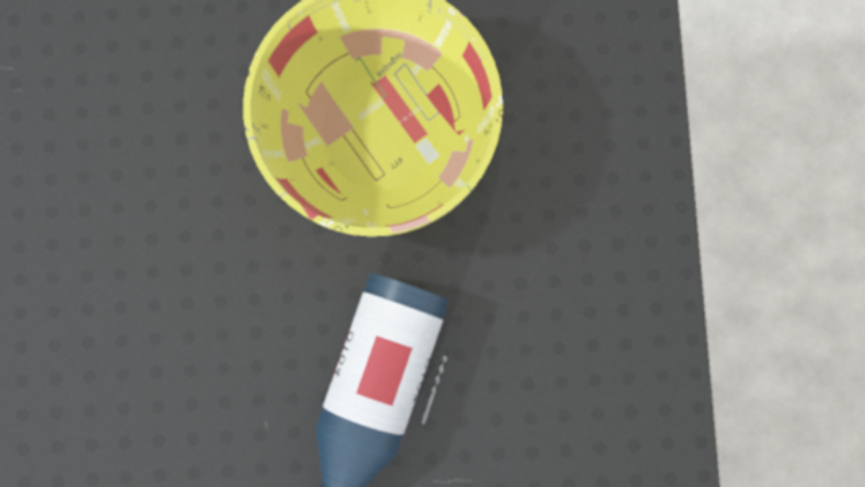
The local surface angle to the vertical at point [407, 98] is 90 degrees.
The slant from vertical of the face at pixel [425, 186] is 43 degrees.
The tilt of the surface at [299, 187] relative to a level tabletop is 67 degrees.
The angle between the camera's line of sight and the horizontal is 85 degrees.
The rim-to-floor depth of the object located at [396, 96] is 3.5 inches.
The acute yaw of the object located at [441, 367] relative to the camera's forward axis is 20 degrees.
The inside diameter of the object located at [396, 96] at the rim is 6.5 inches.
